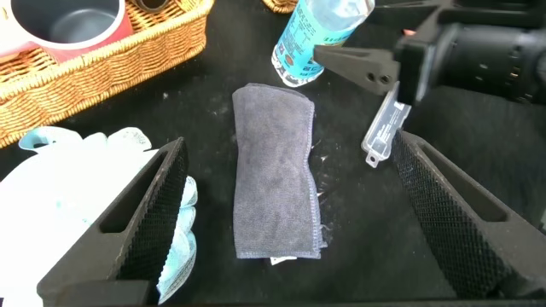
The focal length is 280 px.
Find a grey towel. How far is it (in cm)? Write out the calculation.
Position in the image: (275, 170)
Opposite edges: (269, 85), (281, 256)
Apparent size = √((281 − 269)² + (256 − 85)²) = 171 px
Actual size ≈ 17.3 cm
Depth = focal length × actual size ÷ apparent size = 280 × 17.3 ÷ 171 = 28.3 cm
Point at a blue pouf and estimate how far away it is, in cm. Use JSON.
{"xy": [51, 170], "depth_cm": 17.6}
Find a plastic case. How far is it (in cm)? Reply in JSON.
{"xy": [385, 128], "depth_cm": 36.3}
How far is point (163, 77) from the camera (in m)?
0.308
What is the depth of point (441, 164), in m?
0.097
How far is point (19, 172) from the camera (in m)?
0.174
